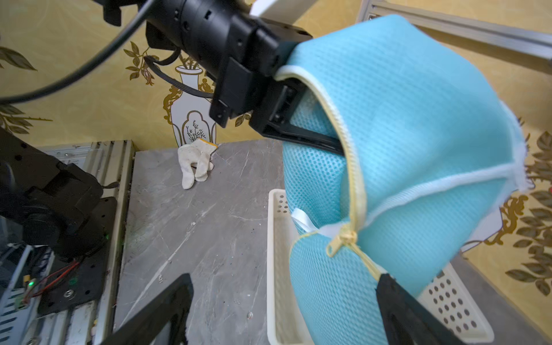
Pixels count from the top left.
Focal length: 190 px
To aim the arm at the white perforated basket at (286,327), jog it 6 mm right and 270 mm down.
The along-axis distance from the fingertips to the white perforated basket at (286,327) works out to 119 mm.
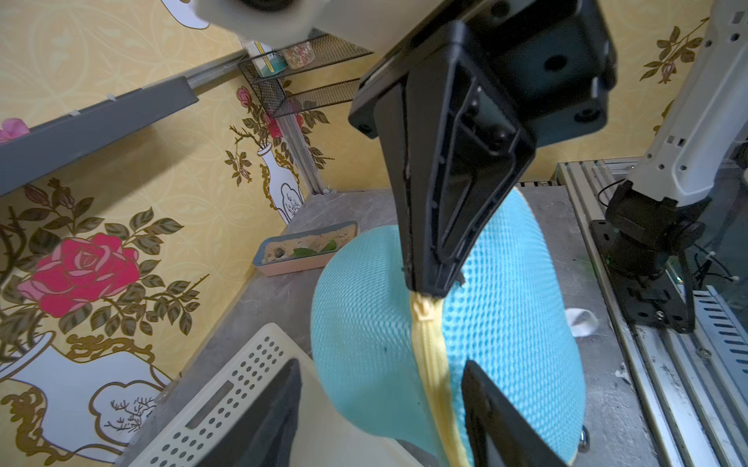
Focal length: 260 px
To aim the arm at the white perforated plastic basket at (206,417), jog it 248 mm left and 318 mm down.
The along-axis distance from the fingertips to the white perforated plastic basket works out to 160 mm.
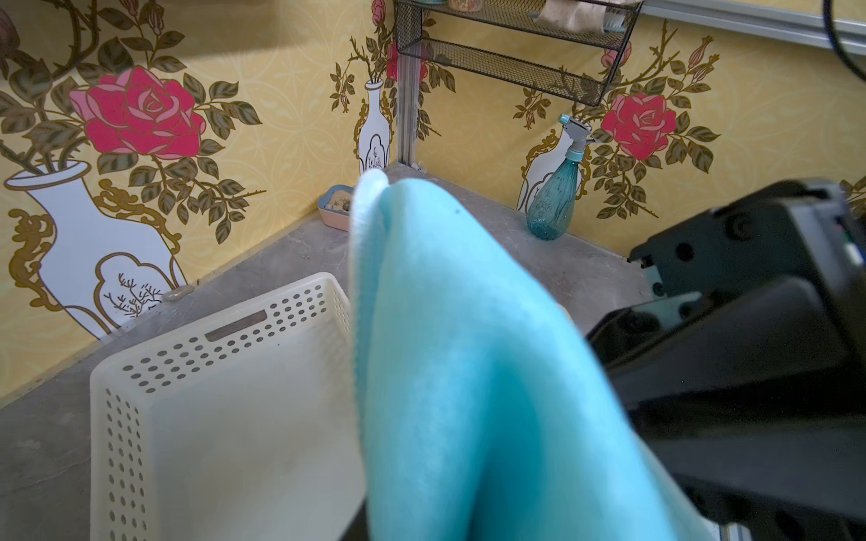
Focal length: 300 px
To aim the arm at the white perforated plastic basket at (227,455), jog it 233 mm left and 245 mm down.
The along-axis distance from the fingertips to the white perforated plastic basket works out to 148 mm.
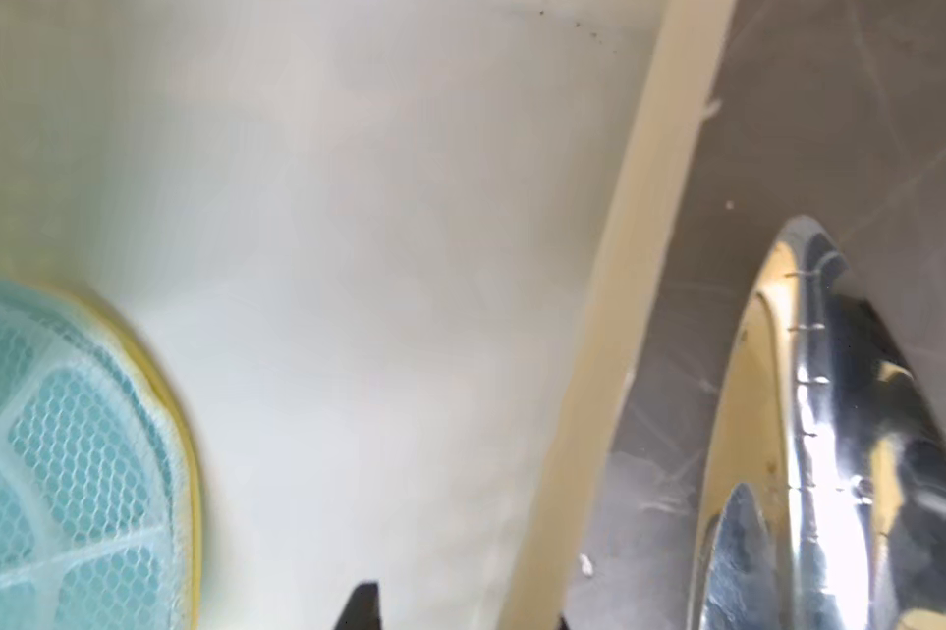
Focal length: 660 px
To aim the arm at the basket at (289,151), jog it 39 mm left and 32 mm up.
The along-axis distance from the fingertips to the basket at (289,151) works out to 97 mm.
